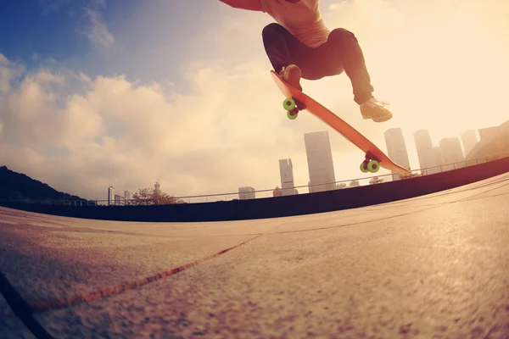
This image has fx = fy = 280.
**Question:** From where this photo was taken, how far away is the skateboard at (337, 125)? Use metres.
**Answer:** 1.26 metres

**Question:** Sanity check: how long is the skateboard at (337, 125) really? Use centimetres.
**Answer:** 76 centimetres

